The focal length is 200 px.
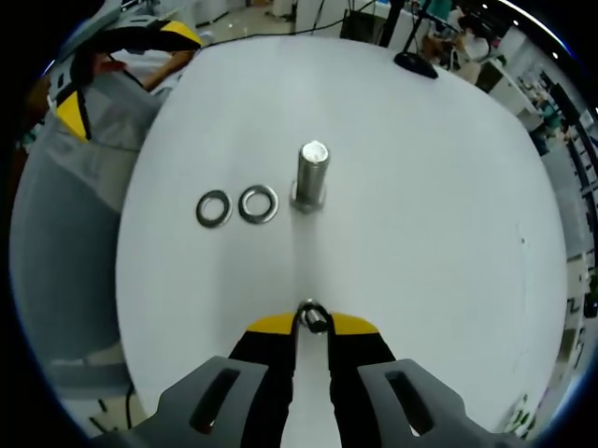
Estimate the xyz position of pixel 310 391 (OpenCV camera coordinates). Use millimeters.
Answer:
(3, 139, 126)

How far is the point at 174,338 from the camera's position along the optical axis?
0.423ft

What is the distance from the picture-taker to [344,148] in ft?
0.618

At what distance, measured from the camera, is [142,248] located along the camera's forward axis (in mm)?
148

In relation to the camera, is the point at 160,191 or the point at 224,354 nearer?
the point at 224,354

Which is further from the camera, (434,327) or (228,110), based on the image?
(228,110)

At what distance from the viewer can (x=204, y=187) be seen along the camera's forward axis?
168 mm

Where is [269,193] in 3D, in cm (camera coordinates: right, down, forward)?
(-3.2, -3.0, 16.9)

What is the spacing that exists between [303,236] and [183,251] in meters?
0.108

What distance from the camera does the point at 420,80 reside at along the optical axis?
0.258 meters

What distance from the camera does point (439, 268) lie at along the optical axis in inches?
6.36

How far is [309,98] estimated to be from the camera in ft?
0.683

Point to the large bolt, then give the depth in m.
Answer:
[310, 174], 0.118 m

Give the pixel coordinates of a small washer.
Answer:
(317,320)

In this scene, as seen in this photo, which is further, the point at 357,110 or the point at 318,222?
the point at 357,110

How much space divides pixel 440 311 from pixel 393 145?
18.6 centimetres

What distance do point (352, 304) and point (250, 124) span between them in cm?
20.7

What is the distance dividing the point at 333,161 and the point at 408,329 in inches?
6.82

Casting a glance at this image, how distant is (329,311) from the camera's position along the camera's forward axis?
147mm
